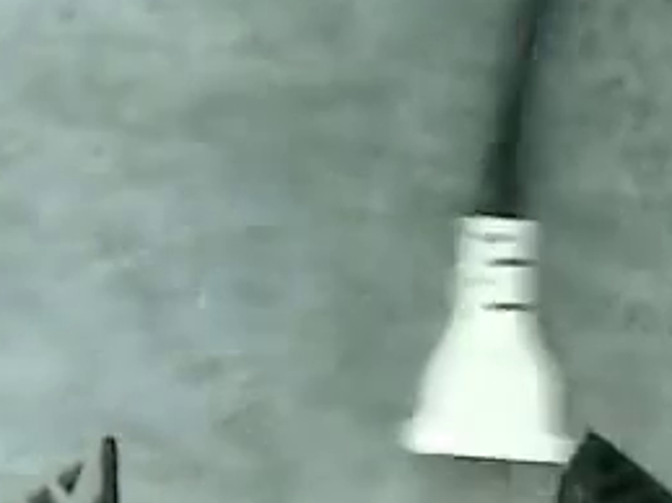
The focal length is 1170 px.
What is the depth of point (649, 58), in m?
0.191
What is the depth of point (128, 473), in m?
0.189
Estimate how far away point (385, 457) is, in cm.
19.4
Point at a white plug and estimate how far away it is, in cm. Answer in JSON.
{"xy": [491, 395], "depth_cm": 19.4}
